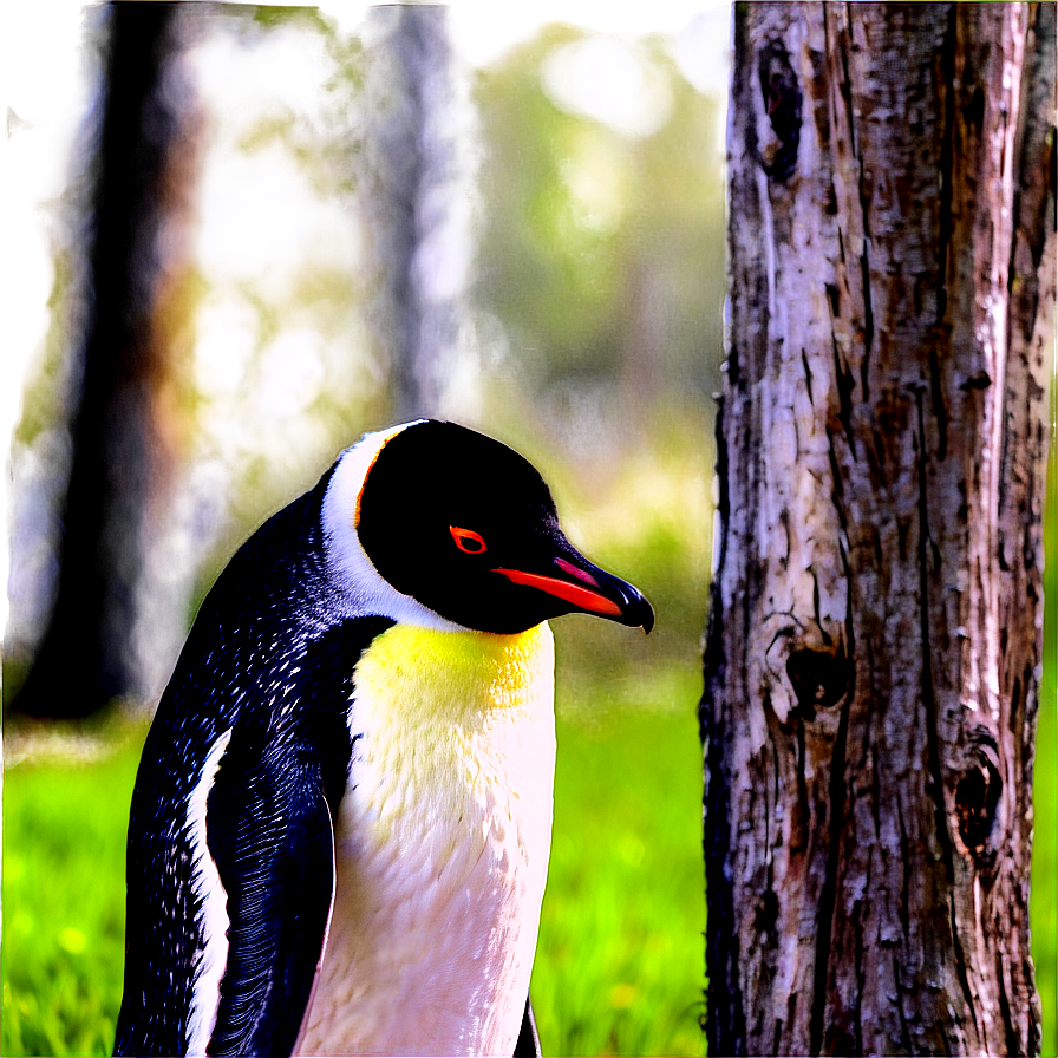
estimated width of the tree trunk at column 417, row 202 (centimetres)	24.2
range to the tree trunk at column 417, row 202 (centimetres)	399.9
